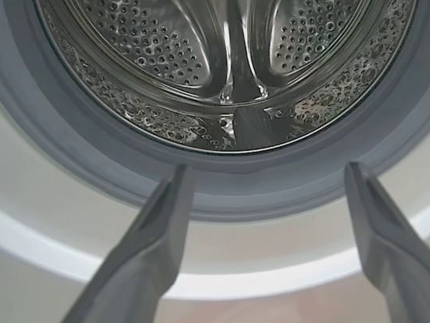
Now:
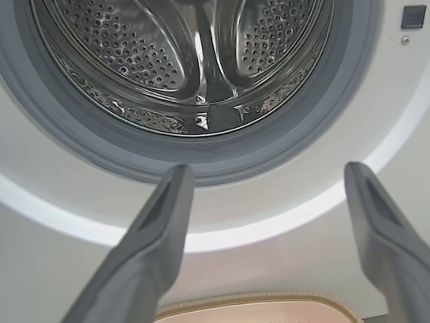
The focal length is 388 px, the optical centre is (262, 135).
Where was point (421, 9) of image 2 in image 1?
out of view
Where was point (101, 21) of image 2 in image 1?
[118, 5]
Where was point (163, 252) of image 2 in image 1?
on the gripper
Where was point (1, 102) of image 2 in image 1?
out of view
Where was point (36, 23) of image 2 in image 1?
[33, 7]
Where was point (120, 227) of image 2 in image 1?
hidden
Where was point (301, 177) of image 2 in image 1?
hidden
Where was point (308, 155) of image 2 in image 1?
hidden
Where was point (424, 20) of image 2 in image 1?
out of view
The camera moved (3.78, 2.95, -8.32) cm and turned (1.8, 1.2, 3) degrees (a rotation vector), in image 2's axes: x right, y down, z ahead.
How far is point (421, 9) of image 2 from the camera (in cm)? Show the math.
Match in image 1: out of view, so can't triangulate
Depth ≈ 34.1 cm
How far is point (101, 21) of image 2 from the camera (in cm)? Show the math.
Match in image 1: (118, 5)
Lens distortion: small
Corrected for the turn = (118, 5) rotated by (-1.8, -1.2, -3) degrees = (104, 25)
Disparity in y = 25 - 21 = 4 px, too small to triangulate
Depth ≈ 64.0 cm
